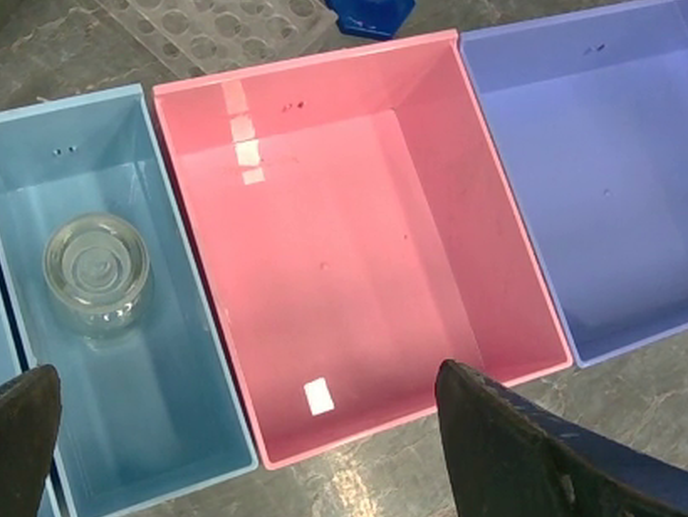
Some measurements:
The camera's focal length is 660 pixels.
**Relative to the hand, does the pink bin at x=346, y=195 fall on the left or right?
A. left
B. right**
B.

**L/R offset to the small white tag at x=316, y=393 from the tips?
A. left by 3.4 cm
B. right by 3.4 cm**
B.

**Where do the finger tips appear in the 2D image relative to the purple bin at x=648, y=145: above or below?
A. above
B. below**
B.

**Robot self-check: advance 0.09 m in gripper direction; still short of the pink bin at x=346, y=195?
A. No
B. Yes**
B.

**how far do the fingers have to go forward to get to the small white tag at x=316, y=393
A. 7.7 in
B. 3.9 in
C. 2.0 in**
B.

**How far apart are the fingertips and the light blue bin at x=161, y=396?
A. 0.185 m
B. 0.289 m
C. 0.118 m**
A.

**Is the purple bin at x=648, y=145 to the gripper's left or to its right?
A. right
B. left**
A.

